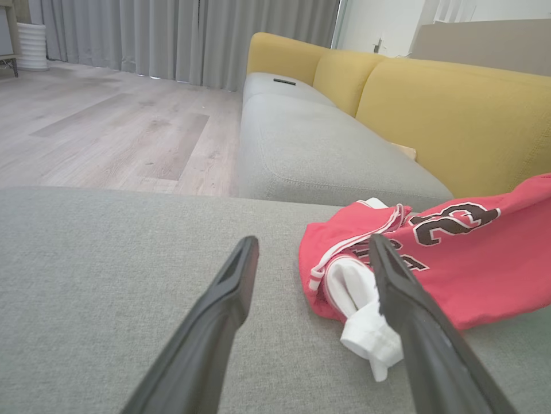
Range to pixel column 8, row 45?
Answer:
218.5 centimetres.
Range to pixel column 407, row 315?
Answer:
7.1 centimetres.
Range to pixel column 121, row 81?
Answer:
283.2 centimetres.
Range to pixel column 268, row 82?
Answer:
186.2 centimetres.
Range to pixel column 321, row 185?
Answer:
62.8 centimetres.
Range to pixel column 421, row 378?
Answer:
5.9 centimetres.
